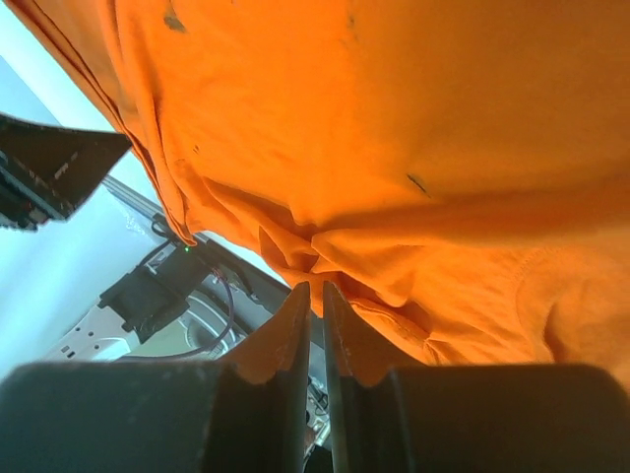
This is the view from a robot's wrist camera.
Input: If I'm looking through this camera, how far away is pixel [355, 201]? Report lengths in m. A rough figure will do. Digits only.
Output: 0.19
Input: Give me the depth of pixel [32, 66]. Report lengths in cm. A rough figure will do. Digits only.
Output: 43
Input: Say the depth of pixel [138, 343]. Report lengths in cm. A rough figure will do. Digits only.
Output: 50
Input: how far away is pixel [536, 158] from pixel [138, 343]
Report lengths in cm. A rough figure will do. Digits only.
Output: 52
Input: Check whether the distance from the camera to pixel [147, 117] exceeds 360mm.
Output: No
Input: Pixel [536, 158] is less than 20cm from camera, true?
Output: Yes
